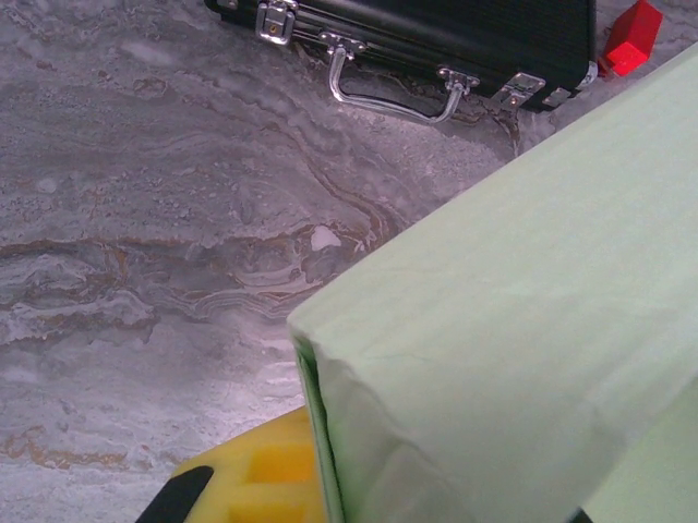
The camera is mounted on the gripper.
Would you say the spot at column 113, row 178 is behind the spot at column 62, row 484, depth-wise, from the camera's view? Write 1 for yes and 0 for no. 1
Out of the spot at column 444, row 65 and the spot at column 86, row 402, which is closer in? The spot at column 86, row 402.
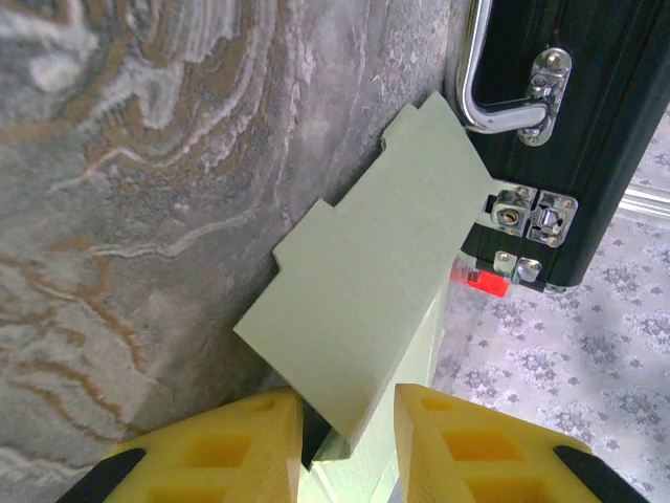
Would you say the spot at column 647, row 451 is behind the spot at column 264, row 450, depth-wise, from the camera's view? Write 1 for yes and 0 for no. 1
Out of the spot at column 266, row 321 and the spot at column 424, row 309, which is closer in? The spot at column 266, row 321.
